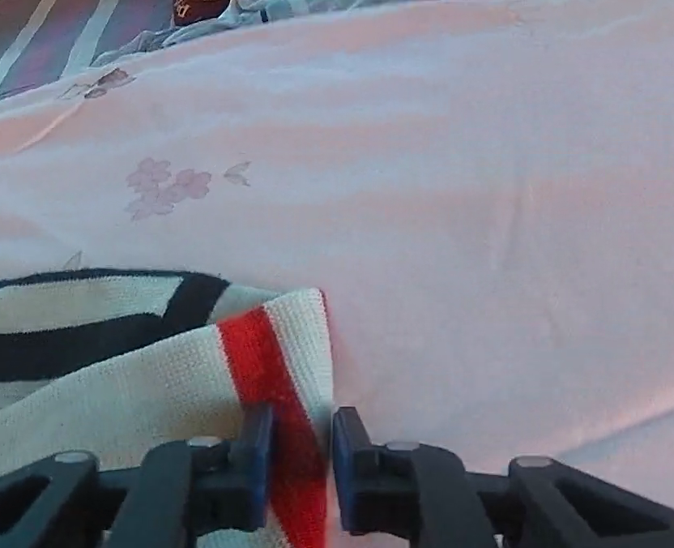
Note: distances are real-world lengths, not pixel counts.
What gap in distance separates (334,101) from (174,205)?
94 mm

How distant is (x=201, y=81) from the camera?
30.8cm

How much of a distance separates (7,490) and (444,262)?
162 millimetres

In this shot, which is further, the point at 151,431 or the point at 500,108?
the point at 500,108

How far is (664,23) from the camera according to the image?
31.4 centimetres

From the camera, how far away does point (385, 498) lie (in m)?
0.09

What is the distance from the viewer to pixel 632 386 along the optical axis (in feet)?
0.55

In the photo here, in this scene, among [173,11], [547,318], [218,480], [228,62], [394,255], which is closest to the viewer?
[218,480]

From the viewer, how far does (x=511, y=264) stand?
204 mm

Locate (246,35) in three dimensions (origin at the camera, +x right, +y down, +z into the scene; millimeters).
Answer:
(-53, -144, 342)

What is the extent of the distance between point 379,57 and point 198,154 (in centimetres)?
11.4

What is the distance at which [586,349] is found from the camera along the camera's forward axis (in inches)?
6.97

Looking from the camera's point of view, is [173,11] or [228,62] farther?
[173,11]

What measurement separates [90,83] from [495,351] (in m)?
0.29

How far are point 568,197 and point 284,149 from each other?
122 mm

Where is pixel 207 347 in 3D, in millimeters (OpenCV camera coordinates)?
(-34, 19, 154)

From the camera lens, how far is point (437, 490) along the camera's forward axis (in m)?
0.08

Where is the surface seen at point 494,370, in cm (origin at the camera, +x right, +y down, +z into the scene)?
(4.8, 2.9, 17.7)

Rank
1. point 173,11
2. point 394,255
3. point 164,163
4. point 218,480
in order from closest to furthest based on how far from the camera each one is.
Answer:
point 218,480
point 394,255
point 164,163
point 173,11

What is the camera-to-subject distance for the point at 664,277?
0.629 ft

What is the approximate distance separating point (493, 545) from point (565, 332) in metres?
0.13

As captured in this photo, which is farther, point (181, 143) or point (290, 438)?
point (181, 143)

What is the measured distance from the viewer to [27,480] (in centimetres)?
7.9
